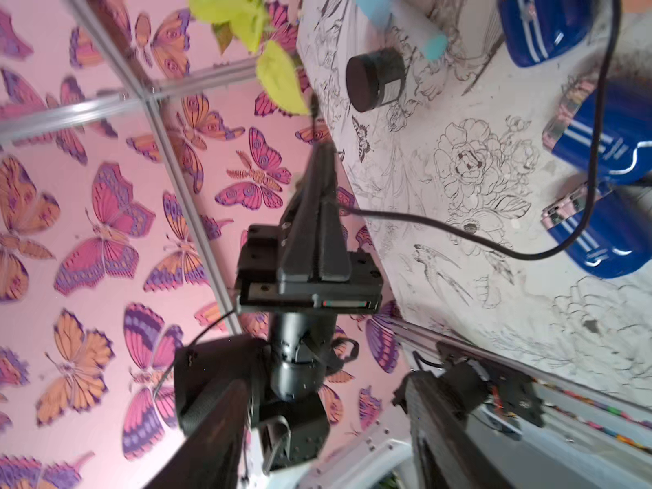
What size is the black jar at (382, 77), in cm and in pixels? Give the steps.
Real span ~ 8.3 cm
Endpoints: (347, 87), (405, 72)
Apparent span = sqrt((405 - 347)**2 + (87 - 72)**2) = 60 px
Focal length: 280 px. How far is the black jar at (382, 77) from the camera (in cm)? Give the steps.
Depth = focal length * real span / apparent span = 280 * 8.3 / 60 = 38.7 cm
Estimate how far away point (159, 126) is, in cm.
67.2
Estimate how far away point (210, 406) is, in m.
0.198
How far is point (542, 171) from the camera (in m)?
0.265
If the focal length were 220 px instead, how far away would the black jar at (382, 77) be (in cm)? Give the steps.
Depth = focal length * real span / apparent span = 220 * 8.3 / 60 = 30.4 cm
